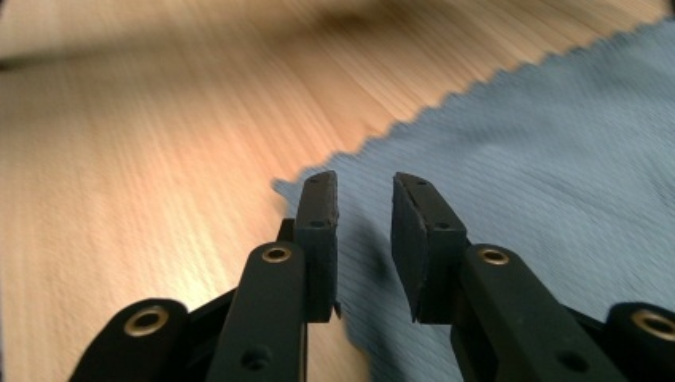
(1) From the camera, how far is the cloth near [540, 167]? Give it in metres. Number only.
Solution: 0.130
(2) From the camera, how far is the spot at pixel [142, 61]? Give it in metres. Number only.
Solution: 0.171
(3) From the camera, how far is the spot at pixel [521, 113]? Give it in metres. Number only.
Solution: 0.144
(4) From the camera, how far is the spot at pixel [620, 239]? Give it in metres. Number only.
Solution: 0.113
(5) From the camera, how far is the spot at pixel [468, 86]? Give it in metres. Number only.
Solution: 0.153
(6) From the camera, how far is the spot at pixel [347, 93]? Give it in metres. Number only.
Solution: 0.154
